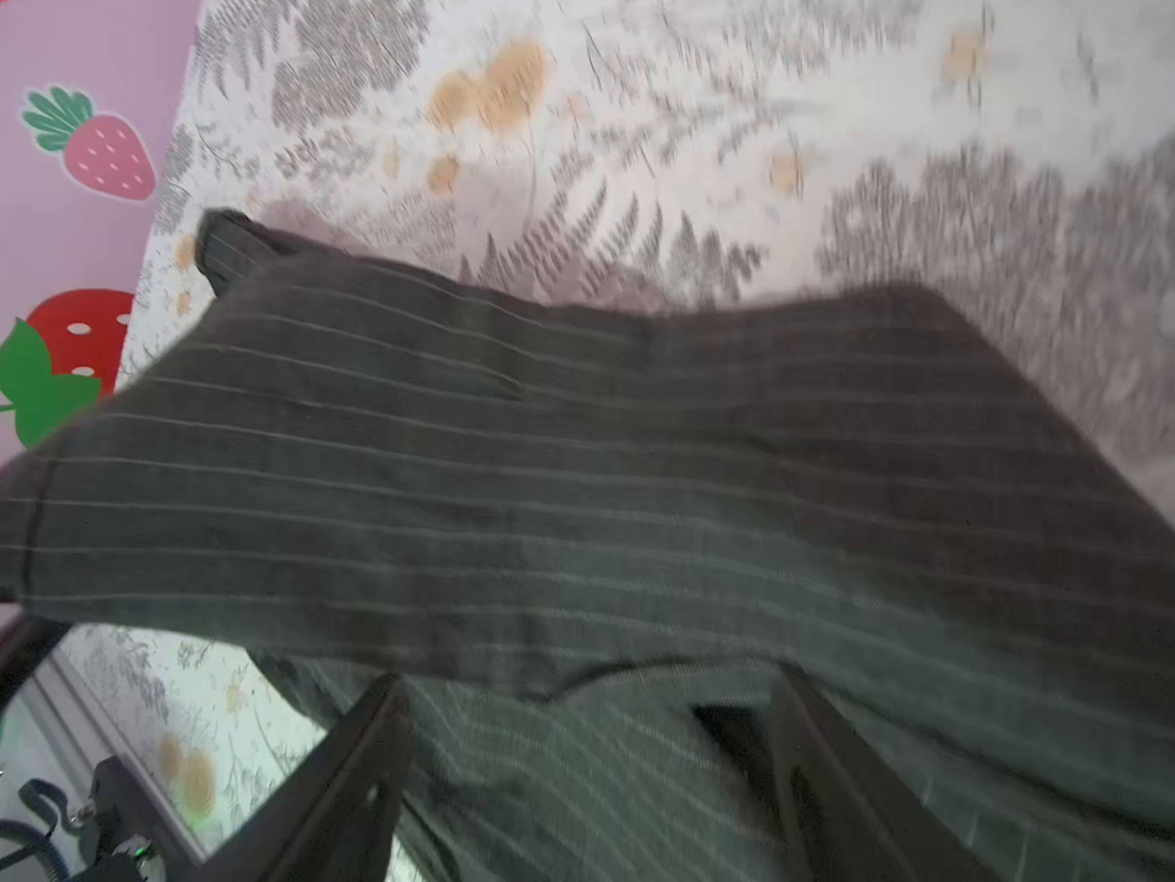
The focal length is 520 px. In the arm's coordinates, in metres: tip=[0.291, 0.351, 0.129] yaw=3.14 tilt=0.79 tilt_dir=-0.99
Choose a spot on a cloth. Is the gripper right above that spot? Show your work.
Cloth: pixel (580, 514)
Spot straight below the gripper: (707, 617)
Gap right in the picture ≈ -0.037 m
Gap up in the picture ≈ 0.031 m
Picture right, in the arm's axes = (cos(yaw), sin(yaw)) = (cos(3.14), sin(3.14)) = (-1.000, 0.002)
Picture up, in the arm's axes = (-sin(yaw), cos(yaw)) = (-0.002, -1.000)
Move = gap right * picture right + gap up * picture up = -0.037 * (-1.000, 0.002) + 0.031 * (-0.002, -1.000) = (0.037, -0.031) m
New position = tip + move = (0.291, 0.351) + (0.037, -0.031) = (0.328, 0.320) m
Distance to move = sqrt(0.037^2 + (-0.031)^2) = 0.048 m
Lined up (within 0.02 m)? 0.048 >= 0.02, so no
